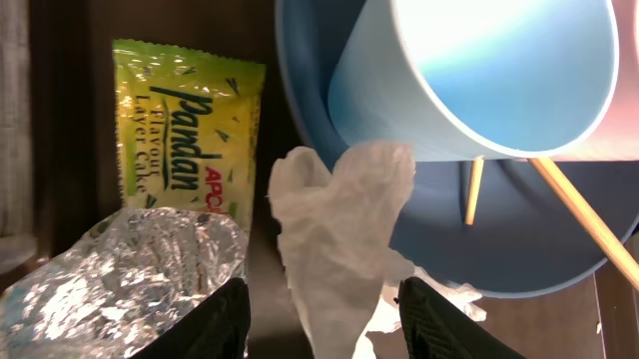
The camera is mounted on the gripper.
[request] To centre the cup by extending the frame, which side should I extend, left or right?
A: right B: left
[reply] A
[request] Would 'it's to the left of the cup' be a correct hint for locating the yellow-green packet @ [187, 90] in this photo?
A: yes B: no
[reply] A
